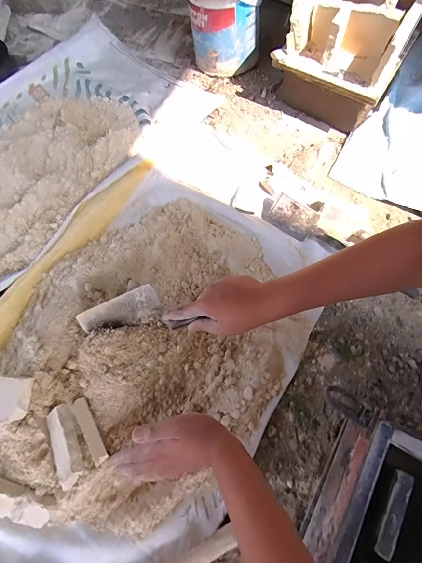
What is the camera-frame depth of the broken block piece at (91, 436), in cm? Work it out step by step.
Opposite edges: (76, 399), (103, 462)
Actual span parallel to the image plane: about 10.4 cm
Span in pixels = sqrt((103 - 76)^2 + (462 - 399)^2) = 69 px
Focal length: about 310 px
Depth = focal length * actual span / span in pixels = 310 * 10.4 / 69 = 46.7 cm
